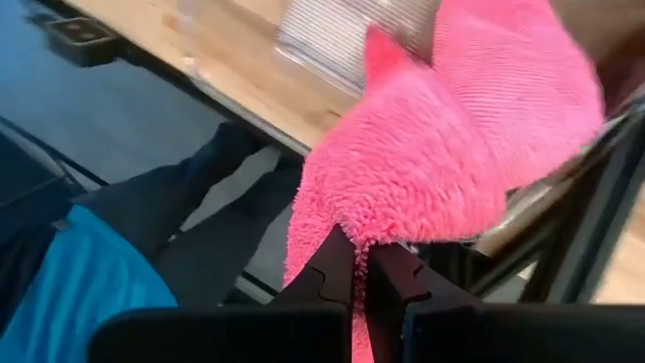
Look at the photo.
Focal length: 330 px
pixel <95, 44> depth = 337 millimeters
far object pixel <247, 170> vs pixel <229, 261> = Pixel <247, 170>
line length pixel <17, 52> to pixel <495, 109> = 2366 millimeters
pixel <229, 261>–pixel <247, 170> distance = 559 millimeters
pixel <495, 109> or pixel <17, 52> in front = Pixel <495, 109>
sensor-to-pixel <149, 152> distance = 1686 millimeters
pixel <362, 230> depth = 90 millimeters
